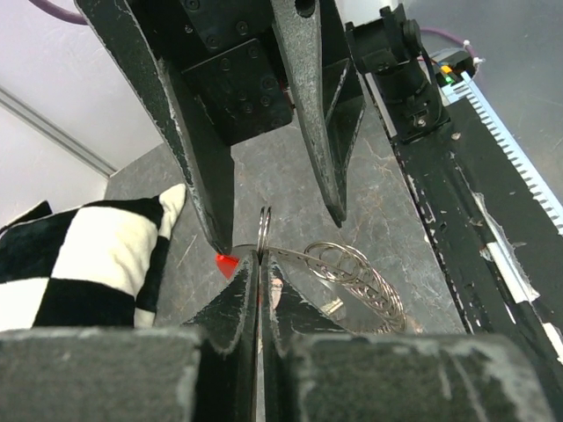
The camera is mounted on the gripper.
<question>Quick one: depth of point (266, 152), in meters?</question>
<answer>about 0.709 meters</answer>
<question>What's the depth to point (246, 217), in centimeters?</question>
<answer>about 64.6 centimeters</answer>
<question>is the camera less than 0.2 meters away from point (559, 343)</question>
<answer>no</answer>
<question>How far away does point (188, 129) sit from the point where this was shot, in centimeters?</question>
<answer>about 15.6 centimeters</answer>
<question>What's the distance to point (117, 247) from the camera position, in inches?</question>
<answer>about 24.3 inches</answer>
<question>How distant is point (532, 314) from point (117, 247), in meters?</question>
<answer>about 0.568 meters</answer>
